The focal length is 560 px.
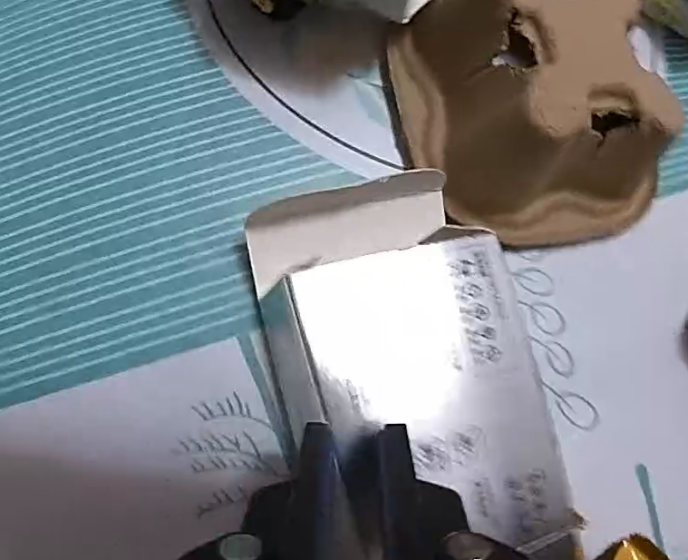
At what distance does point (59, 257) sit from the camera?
14.9cm

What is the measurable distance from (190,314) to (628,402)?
145mm

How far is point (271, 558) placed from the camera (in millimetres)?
77

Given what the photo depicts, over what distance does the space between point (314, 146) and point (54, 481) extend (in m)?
0.13

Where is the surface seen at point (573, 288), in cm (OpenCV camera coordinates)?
(7.6, 0.2, 17.4)

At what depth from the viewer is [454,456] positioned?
0.395ft

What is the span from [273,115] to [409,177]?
4.8 cm

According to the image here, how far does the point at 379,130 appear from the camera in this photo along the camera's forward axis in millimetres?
171

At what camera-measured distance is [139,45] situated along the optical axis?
16.4 cm

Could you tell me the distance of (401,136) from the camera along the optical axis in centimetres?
17.2

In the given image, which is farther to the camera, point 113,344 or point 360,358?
point 113,344

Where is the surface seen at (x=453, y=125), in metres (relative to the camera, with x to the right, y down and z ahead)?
(0.031, -0.044, 0.152)

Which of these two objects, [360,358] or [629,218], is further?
[629,218]

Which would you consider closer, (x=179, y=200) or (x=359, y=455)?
(x=359, y=455)

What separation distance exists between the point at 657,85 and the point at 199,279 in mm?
145

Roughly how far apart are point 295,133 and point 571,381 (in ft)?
0.39

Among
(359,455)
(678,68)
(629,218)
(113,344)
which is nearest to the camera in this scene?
(359,455)

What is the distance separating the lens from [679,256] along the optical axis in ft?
0.60

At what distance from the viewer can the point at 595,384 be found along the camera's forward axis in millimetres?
169

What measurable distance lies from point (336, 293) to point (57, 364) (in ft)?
0.28

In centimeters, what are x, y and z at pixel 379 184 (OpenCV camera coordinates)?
(0.9, -2.5, 14.6)

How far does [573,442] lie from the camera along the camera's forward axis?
165mm

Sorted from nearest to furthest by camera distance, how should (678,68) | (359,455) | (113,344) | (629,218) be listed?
(359,455)
(113,344)
(629,218)
(678,68)
